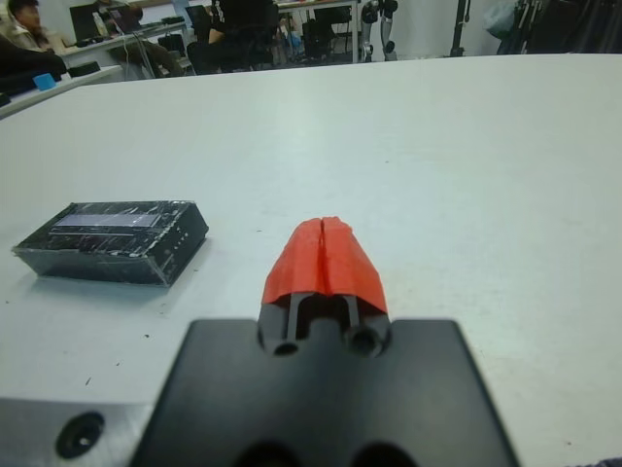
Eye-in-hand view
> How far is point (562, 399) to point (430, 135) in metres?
0.255m or so.
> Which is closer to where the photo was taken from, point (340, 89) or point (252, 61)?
Should be point (340, 89).
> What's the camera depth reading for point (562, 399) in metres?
It's 0.106m away.
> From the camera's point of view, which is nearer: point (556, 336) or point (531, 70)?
The closer one is point (556, 336).
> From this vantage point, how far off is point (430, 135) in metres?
It's about 0.293m away.
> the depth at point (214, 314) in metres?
Depth: 0.155m.
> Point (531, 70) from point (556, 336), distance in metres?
Somewhere around 0.481m.
